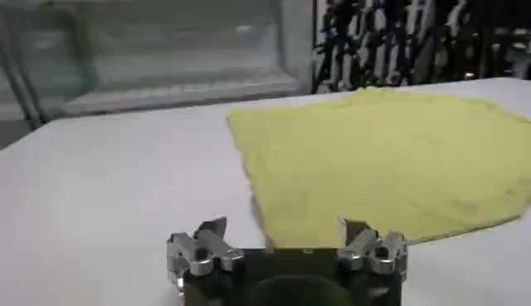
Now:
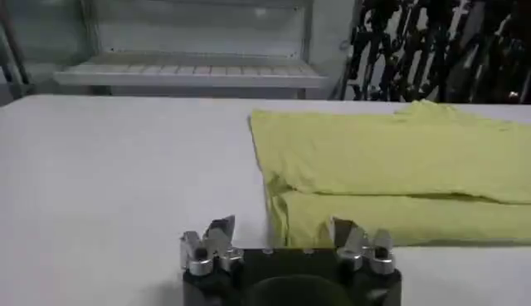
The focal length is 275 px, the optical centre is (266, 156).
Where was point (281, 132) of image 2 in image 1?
[253, 123]
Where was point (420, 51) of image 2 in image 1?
[382, 47]
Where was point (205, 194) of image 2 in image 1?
[197, 165]
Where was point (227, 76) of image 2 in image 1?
[213, 89]
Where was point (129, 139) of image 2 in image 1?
[139, 140]
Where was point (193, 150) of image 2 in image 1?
[187, 141]
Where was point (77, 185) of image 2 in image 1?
[108, 169]
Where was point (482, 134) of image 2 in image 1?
[412, 106]
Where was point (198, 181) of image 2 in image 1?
[192, 158]
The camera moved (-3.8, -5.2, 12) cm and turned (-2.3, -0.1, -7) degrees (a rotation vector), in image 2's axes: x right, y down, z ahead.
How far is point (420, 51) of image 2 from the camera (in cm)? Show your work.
Same point in image 1: (382, 47)
Lens distortion: small
Corrected for the turn = (382, 47) rotated by (2.3, 0.1, 7) degrees = (398, 49)
Disparity in x = 398 - 420 = -22 px
Pixels from centre = 398 - 266 = 132 px
Depth = (focal length * move right - pixels from centre * move ahead) / disparity = (275 * (-3.8) - 132 * 12) / (-22) = (-1045 - 1584) / (-22) = -2629 / (-22) = 119.5 cm
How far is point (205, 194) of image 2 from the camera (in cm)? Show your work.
Same point in image 1: (197, 165)
Lens distortion: small
Corrected for the turn = (197, 165) rotated by (2.3, 0.1, 7) degrees = (198, 146)
Disparity in y = 146 - 194 = -48 px
Pixels from centre = 146 - 156 = -10 px
Depth = (focal length * move down - pixels from centre * move ahead) / disparity = (275 * (-5.2) - (-10) * 12) / (-48) = (-1430 - (-120)) / (-48) = -1310 / (-48) = 27.3 cm
